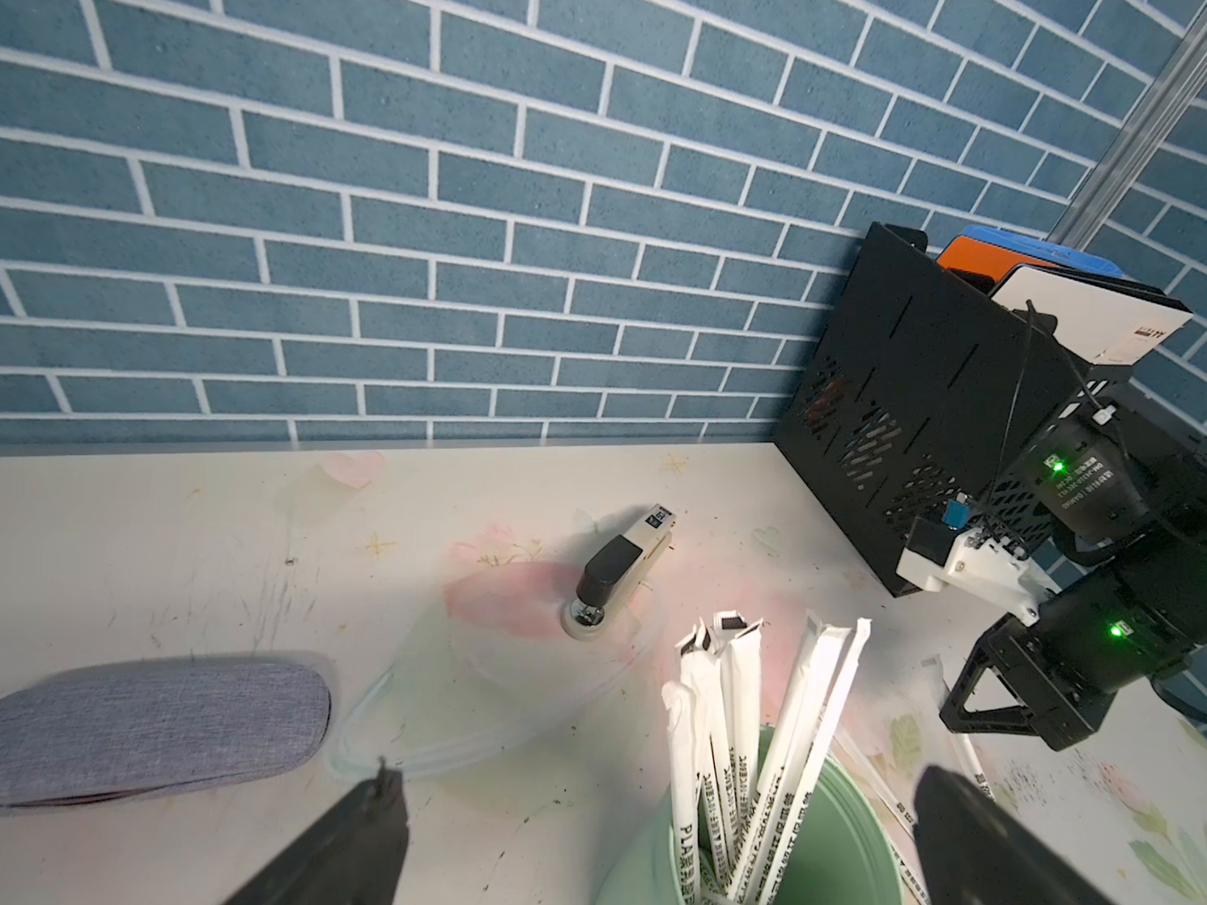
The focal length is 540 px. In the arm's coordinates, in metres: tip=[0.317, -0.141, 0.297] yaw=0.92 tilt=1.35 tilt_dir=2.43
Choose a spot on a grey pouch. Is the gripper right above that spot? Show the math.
Grey pouch: at (133, 732)
Spot straight below the gripper: below the picture
Gap right in the picture ≈ -0.219 m
Gap up in the picture ≈ 0.102 m
Picture right, in the arm's axes = (cos(yaw), sin(yaw)) = (cos(0.92), sin(0.92)) = (0.606, 0.796)
Picture up, in the arm's axes = (-sin(yaw), cos(yaw)) = (-0.796, 0.606)
Move = gap right × picture right + gap up × picture up = -0.219 × (0.606, 0.796) + 0.102 × (-0.796, 0.606) = (-0.214, -0.113) m
Goal = tip + move = (0.317, -0.141) + (-0.214, -0.113) = (0.103, -0.254) m
Distance to move = √((-0.214)² + (-0.113)²) = 0.242 m
Lined up (within 0.02 m)? 0.242 ≥ 0.02, so no
